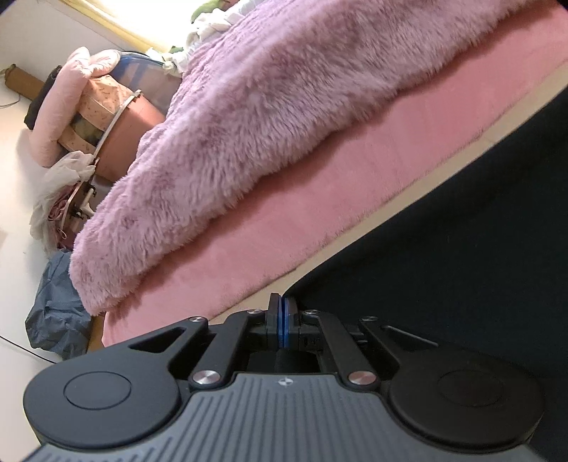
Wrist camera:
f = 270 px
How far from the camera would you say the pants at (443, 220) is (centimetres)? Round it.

14 centimetres.

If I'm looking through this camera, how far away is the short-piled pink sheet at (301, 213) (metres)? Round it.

0.22 metres.

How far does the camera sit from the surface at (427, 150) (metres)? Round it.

0.17 metres.

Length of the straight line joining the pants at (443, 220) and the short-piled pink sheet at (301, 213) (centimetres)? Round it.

12 centimetres.

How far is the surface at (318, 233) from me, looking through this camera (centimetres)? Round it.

21 centimetres.

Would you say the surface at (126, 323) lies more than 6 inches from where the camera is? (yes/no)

Yes.

